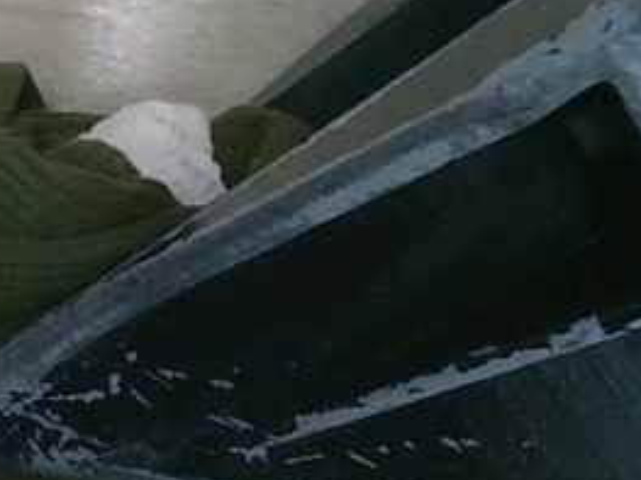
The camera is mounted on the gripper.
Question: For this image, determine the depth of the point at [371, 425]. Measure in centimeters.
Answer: 11 centimeters, roughly.

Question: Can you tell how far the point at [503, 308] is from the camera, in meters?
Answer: That's 0.11 meters.

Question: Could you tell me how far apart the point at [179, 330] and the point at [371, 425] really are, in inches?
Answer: It comes to 1 inch.

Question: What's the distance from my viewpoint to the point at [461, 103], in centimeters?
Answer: 9 centimeters or so.

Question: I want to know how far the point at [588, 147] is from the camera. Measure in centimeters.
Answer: Looks like 10 centimeters.

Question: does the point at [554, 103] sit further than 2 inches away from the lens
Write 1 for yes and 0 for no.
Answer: 1

